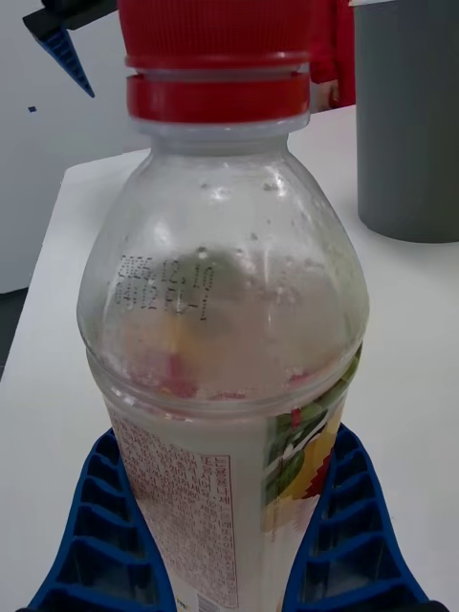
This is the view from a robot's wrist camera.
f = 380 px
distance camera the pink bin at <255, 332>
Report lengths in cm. I can't tell, because I don't see any pink bin.
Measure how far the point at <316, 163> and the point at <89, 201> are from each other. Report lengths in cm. 40.8 cm.
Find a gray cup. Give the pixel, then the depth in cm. <405, 116>, 35.3 cm
